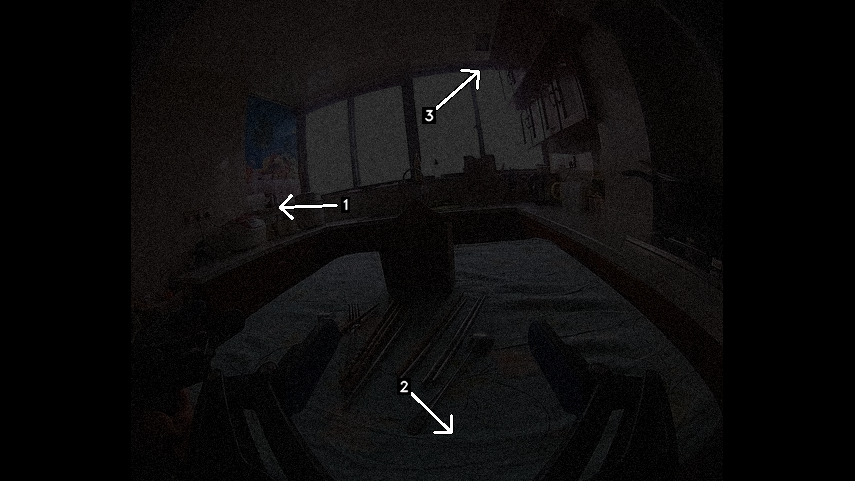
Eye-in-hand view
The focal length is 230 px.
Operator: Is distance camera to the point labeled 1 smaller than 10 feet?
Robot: yes
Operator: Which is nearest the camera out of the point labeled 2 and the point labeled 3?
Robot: I'd say the point labeled 2.
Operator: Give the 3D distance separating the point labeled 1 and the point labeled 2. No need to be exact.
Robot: ~6 feet
